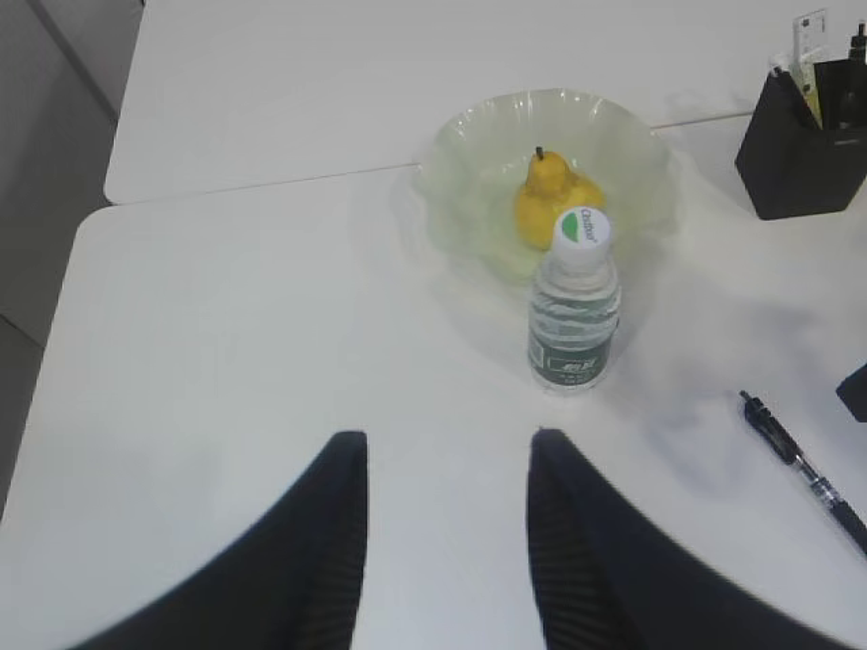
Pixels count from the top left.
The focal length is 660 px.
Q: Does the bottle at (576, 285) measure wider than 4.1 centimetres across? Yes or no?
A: yes
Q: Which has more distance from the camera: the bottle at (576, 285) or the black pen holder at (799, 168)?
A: the black pen holder
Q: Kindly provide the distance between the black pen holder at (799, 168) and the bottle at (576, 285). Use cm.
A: 25.5 centimetres
